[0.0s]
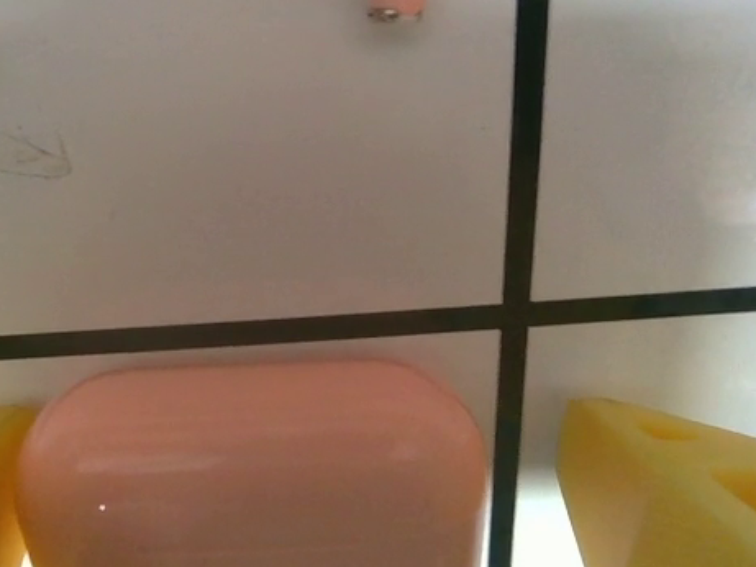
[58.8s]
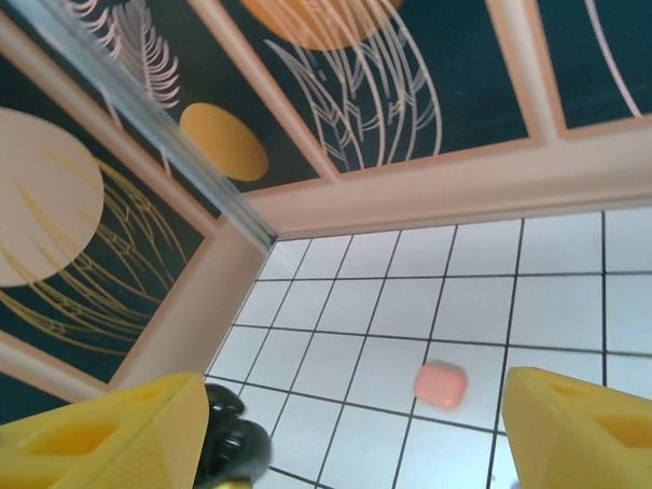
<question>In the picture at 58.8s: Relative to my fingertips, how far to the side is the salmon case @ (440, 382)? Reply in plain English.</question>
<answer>Should be 10.8 centimetres to the right.</answer>
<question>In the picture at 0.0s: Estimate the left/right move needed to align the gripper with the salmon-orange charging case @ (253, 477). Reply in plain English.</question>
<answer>Roughly 0.6 centimetres to the left for the salmon-orange charging case @ (253, 477).</answer>
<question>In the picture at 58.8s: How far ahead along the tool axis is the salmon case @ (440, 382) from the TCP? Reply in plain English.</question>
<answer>The salmon case @ (440, 382): 29.7 centimetres.</answer>
